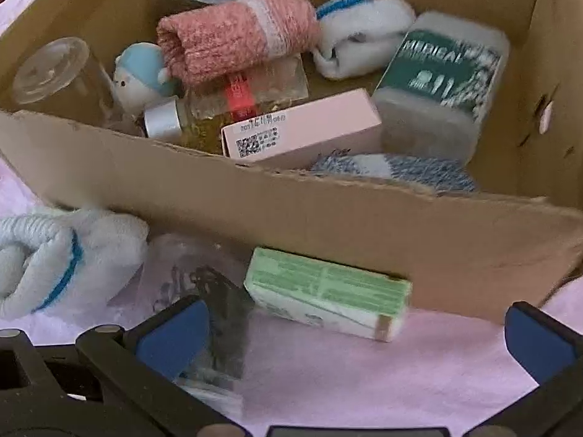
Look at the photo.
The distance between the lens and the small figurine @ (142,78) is 25.3 cm.
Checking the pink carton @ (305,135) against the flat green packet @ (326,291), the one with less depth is the flat green packet.
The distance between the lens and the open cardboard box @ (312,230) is 15.8 cm.
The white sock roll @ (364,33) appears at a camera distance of 26.7 cm.
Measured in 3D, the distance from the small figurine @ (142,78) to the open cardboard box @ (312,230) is 17.2 cm.
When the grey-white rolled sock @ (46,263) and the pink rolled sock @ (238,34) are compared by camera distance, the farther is the pink rolled sock.
